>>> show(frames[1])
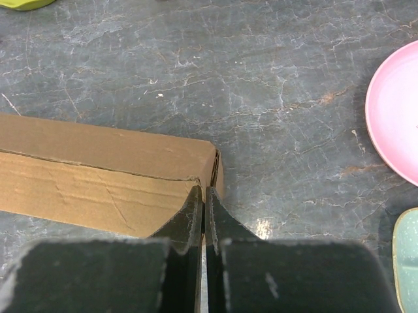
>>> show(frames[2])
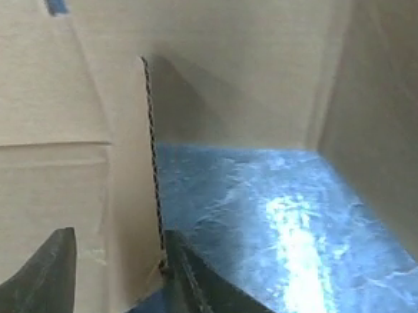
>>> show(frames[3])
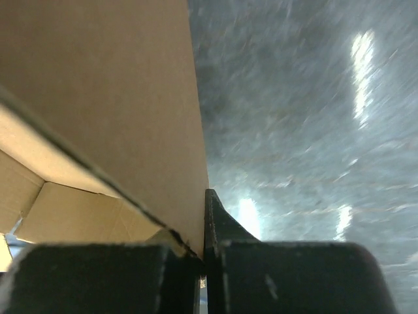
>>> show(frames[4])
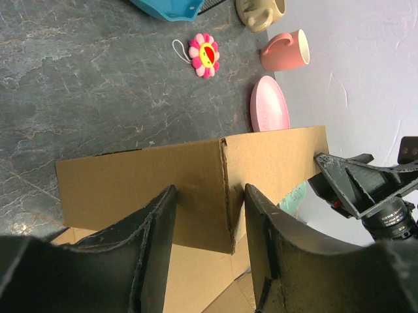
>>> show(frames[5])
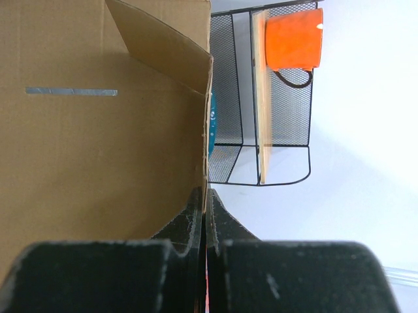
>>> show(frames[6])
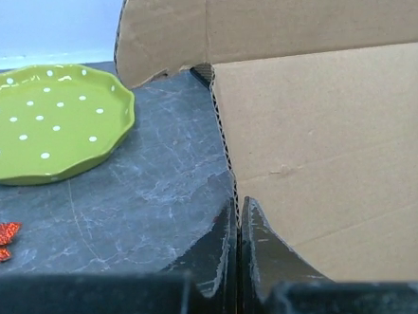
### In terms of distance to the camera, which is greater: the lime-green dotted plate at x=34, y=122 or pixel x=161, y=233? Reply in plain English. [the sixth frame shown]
The lime-green dotted plate at x=34, y=122 is the farther one.

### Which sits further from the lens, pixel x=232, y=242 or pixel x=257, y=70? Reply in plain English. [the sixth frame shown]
That's pixel x=257, y=70.

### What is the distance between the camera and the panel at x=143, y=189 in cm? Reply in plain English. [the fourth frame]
I'd estimate 17.4 centimetres.

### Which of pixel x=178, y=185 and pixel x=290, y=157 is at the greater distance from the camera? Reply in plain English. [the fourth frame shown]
My answer is pixel x=290, y=157.

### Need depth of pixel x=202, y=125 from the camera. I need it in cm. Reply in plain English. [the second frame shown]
Looks like 17.3 centimetres.

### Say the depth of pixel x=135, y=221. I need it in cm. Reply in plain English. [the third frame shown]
Close to 24.0 centimetres.

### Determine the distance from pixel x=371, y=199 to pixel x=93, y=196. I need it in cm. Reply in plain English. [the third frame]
26.4 centimetres

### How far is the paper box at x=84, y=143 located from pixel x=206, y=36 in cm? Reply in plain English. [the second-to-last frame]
They're about 10.3 centimetres apart.

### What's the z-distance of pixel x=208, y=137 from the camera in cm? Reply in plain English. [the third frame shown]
Somewhere near 26.0 centimetres.

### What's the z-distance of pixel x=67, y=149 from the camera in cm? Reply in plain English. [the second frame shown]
About 18.4 centimetres.

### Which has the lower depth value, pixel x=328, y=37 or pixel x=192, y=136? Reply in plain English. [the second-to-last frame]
Closer: pixel x=192, y=136

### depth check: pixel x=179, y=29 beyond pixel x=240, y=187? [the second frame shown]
nope

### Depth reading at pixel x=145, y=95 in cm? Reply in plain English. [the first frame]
Roughly 36.8 centimetres from the viewpoint.

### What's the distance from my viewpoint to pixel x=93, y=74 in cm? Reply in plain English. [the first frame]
Maybe 38.3 centimetres.

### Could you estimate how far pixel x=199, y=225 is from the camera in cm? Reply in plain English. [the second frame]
Pixel x=199, y=225 sits about 18.3 centimetres away.

